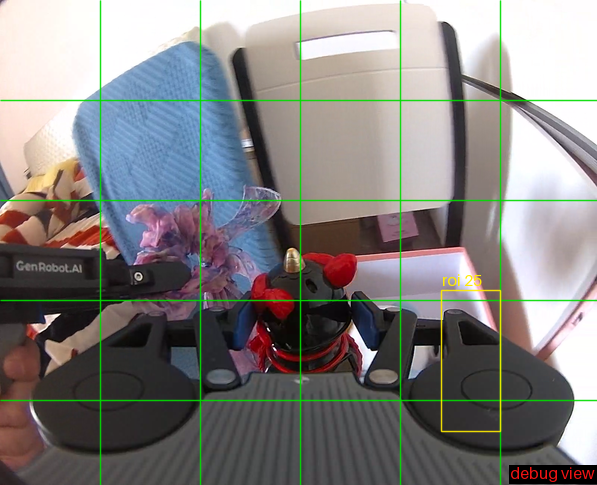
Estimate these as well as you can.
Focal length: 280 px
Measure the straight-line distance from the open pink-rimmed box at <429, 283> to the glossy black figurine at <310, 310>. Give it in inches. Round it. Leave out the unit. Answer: 16
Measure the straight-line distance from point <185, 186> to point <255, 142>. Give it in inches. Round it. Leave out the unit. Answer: 5
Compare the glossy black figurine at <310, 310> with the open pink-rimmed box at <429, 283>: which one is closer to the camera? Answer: glossy black figurine
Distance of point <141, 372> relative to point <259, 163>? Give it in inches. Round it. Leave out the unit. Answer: 15
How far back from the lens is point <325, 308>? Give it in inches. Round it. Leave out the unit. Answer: 4
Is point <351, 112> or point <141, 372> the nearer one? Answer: point <141, 372>
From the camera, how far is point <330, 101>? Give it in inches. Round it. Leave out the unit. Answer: 14
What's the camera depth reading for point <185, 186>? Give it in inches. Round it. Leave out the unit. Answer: 15
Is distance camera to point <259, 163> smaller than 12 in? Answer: no
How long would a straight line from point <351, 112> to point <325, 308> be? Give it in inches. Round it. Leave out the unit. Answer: 13
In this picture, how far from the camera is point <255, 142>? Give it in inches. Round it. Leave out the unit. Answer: 15
